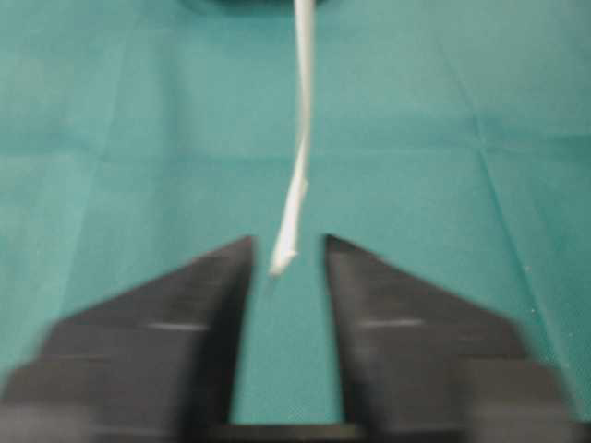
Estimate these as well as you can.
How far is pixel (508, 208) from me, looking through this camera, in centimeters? 34.1 centimeters
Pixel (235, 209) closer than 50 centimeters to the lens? Yes
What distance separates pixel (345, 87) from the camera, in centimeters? 41.6 centimeters
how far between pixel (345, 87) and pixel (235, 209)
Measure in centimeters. 13.3 centimeters
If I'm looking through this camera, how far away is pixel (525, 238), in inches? 12.8 inches
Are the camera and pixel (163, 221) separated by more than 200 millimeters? Yes
